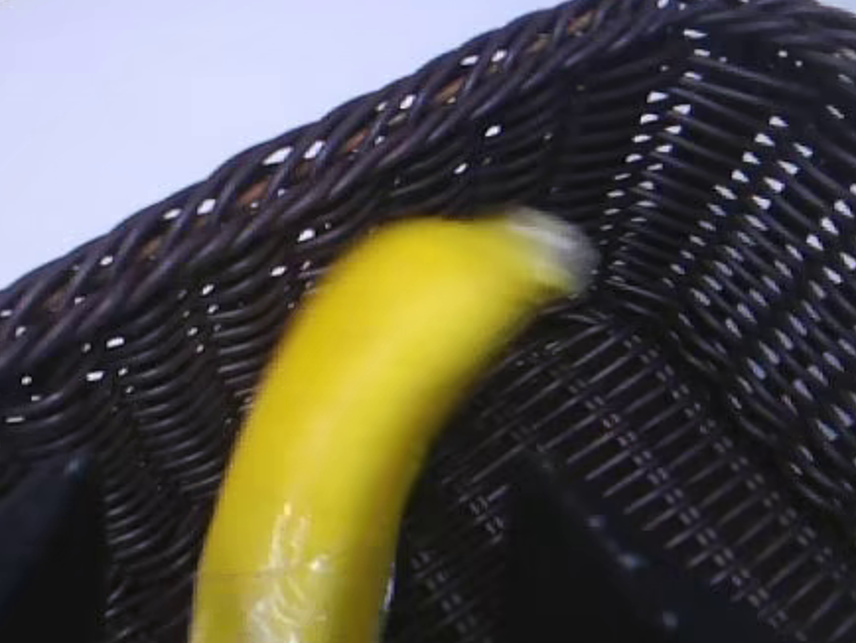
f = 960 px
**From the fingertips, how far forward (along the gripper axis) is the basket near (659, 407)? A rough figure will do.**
About 14 centimeters.

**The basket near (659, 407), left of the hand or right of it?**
Right.

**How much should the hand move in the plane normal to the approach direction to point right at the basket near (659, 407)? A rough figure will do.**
10 centimeters to the right, 6 centimeters down.

